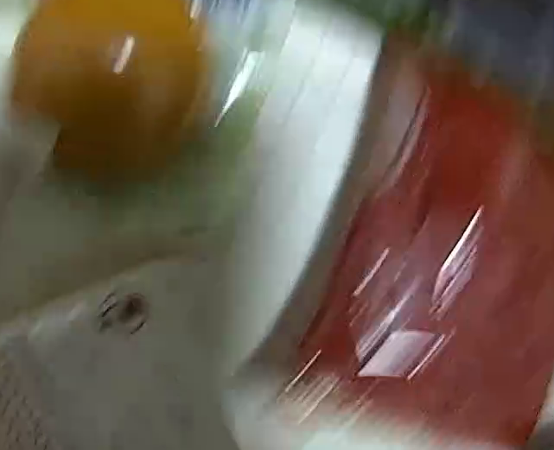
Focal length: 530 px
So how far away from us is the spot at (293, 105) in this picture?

11.1 centimetres.

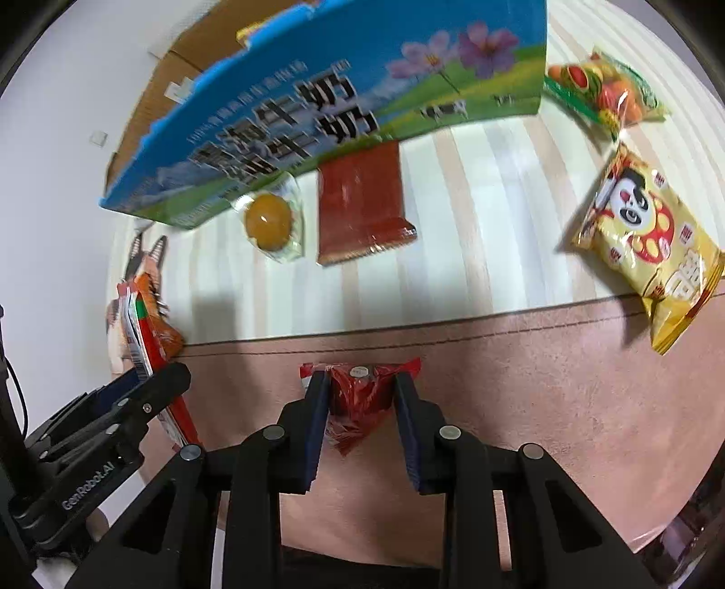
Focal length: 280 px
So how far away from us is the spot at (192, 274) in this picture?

25.2 centimetres.

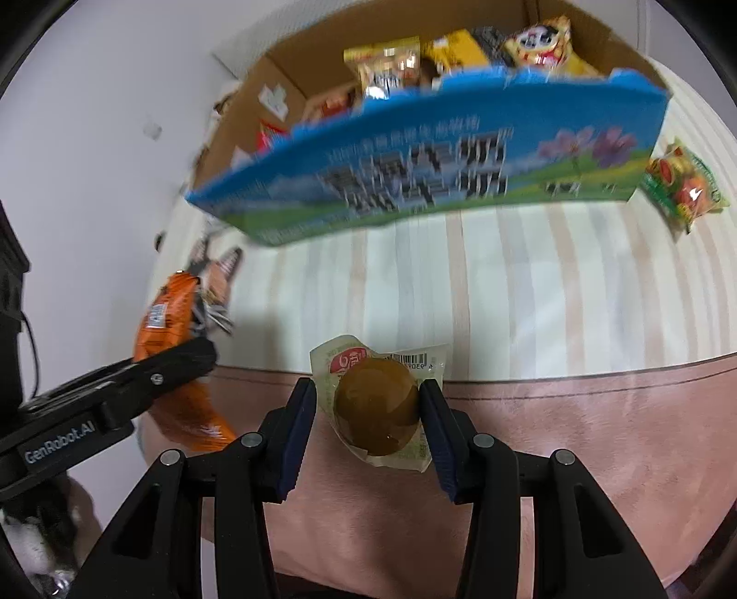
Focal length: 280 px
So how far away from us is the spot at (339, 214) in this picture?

21.4 centimetres.

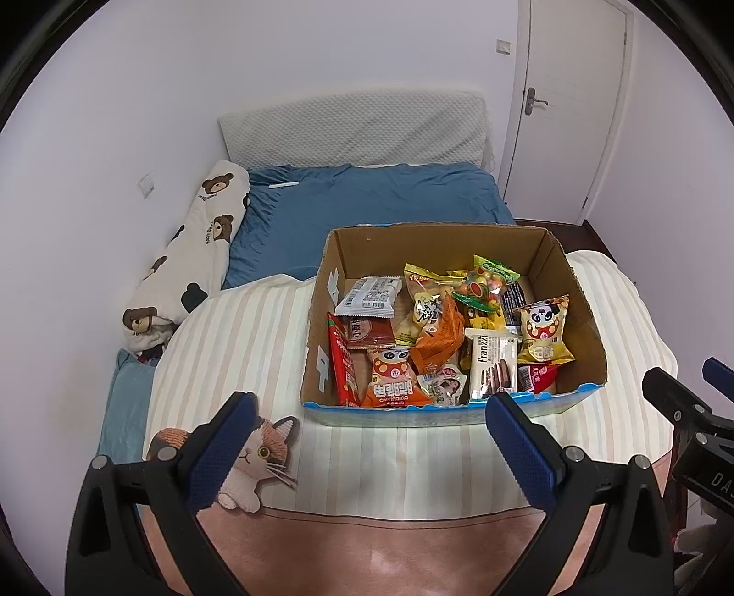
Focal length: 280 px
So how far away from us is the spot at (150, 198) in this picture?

80.3 centimetres.

